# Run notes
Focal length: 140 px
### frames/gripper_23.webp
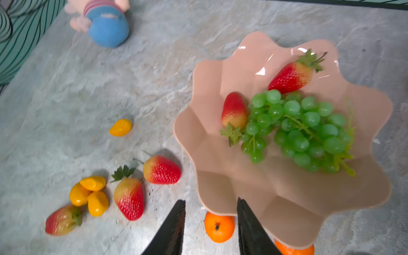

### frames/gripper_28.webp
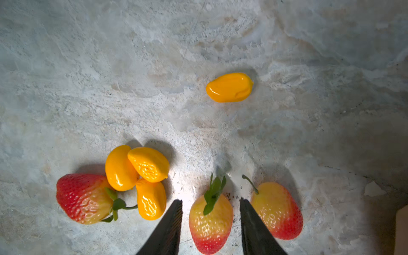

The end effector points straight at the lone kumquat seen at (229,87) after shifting 18 mm to the right and 61 mm up.
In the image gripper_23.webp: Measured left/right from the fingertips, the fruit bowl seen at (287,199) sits 98 mm to the right.
